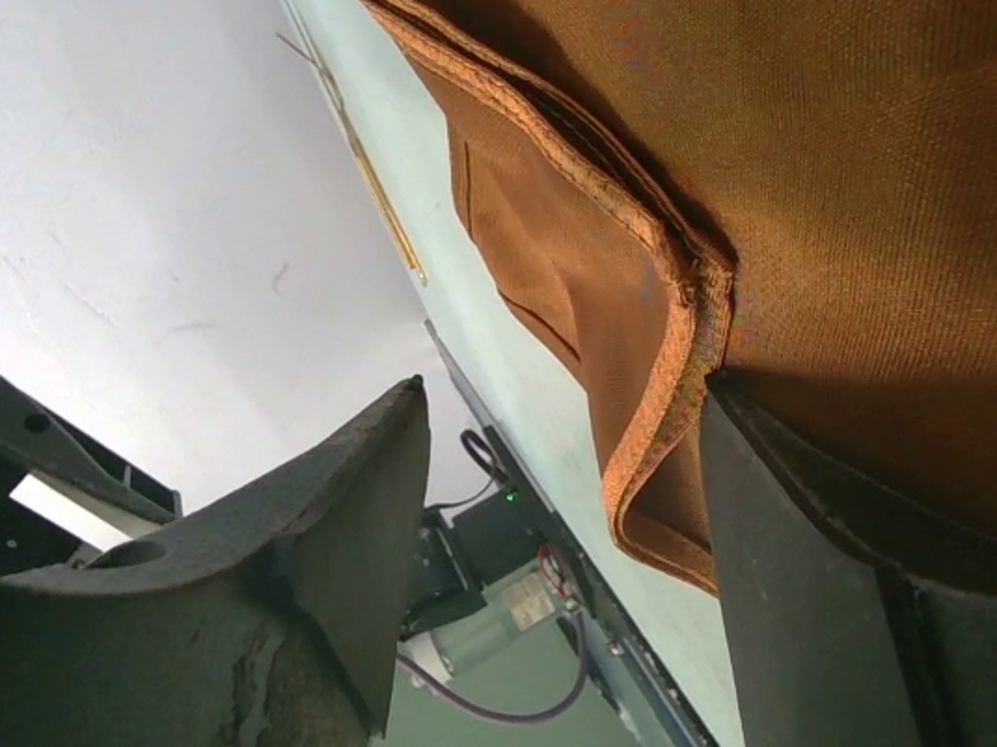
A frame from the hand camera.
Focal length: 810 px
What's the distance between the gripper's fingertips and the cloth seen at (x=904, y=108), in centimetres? ~8.8 centimetres
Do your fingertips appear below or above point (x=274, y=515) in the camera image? above
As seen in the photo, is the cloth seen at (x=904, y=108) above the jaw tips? yes
